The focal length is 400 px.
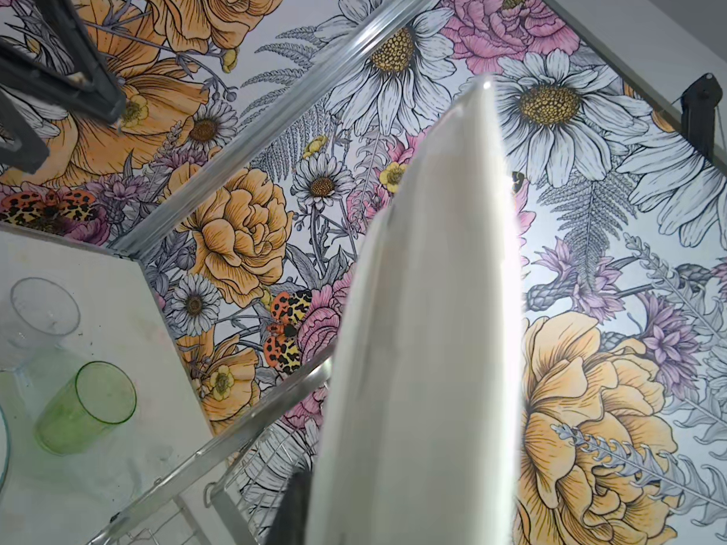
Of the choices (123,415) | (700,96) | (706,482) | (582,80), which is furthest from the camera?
(700,96)

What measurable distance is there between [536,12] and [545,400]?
25.45 inches

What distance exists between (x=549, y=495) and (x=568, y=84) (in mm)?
636

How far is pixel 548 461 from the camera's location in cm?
63.0

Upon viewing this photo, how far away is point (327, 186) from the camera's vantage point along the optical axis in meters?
0.796

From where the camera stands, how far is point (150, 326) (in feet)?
2.492

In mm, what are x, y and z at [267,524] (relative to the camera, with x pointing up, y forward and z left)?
(-428, 717, 176)

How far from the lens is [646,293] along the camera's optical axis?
0.636m

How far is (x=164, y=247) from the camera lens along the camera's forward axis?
0.877 m

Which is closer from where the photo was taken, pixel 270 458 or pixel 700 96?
pixel 270 458

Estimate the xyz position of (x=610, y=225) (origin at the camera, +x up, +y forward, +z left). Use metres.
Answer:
(0.071, 0.663, -0.395)

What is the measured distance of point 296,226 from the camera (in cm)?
80.0

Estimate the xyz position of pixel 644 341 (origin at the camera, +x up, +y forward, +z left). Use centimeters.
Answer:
(-9.7, 62.6, -42.2)

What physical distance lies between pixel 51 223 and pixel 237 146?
0.375 metres

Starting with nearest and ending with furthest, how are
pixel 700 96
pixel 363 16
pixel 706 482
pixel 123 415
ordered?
pixel 123 415 → pixel 706 482 → pixel 363 16 → pixel 700 96

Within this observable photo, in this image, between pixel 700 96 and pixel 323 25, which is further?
pixel 700 96

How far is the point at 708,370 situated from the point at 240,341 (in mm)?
768

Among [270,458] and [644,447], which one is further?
[270,458]

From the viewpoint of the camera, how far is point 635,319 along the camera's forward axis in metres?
0.633

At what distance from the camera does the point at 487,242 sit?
6.8 cm

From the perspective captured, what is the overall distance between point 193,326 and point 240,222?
0.748 ft

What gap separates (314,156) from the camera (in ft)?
2.671

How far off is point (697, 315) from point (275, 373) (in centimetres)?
69.0
